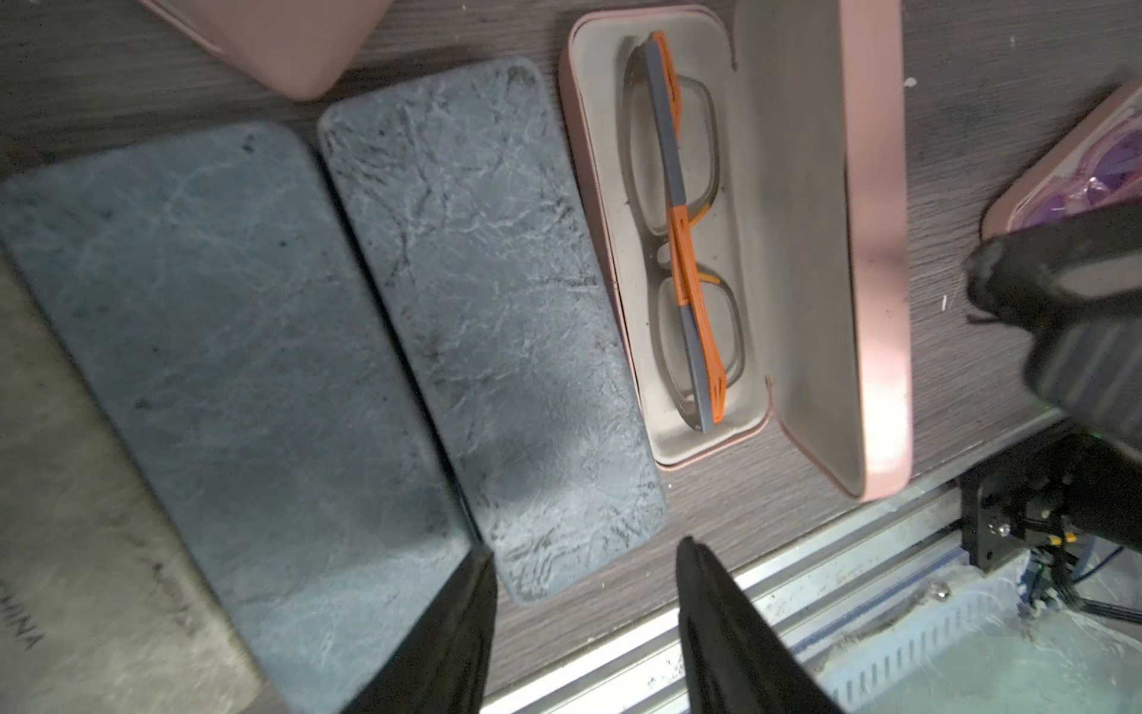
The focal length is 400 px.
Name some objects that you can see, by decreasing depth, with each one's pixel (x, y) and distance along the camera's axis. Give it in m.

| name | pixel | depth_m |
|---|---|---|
| orange and gray eyeglasses | [706, 369] | 0.162 |
| pink glasses case | [856, 428] | 0.117 |
| dark gray rectangular box | [457, 188] | 0.112 |
| dark gray rectangular box | [209, 290] | 0.096 |

